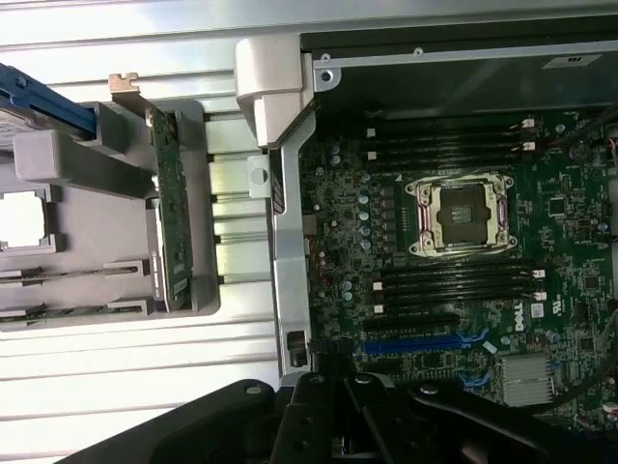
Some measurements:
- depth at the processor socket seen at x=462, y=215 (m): 0.353
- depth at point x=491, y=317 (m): 0.359
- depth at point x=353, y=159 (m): 0.352
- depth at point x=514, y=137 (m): 0.350
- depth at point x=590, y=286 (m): 0.358
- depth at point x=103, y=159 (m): 0.289
